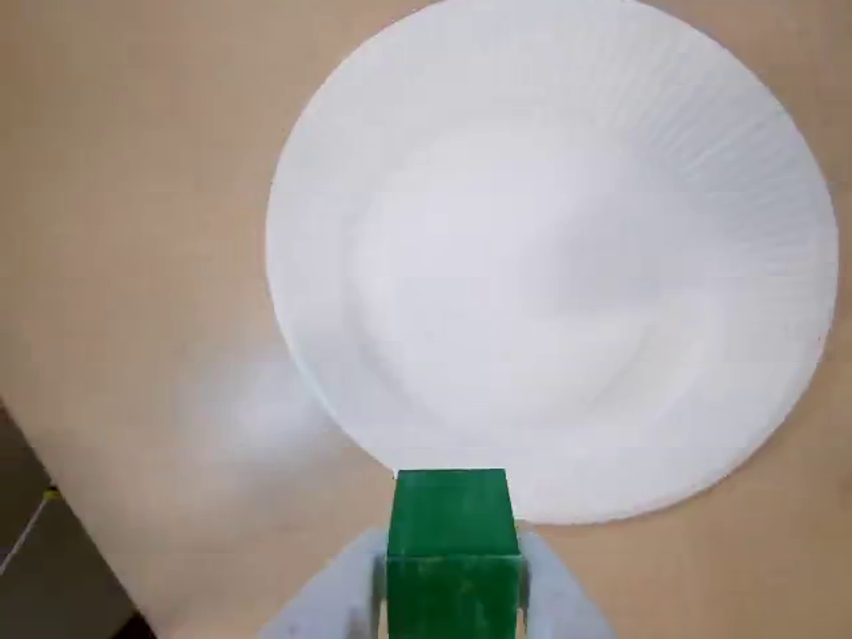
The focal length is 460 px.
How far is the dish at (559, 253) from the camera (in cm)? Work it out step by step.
Real size ~ 18.0 cm
Edge pixels: (266, 262), (838, 262)
Apparent size = 838 - 266 = 572 px
Distance from the camera = focal length * real size / apparent size = 460 * 18.0 / 572 = 14.5 cm
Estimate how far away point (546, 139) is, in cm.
14.0
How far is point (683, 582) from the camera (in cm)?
20.1
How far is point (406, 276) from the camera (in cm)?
16.9
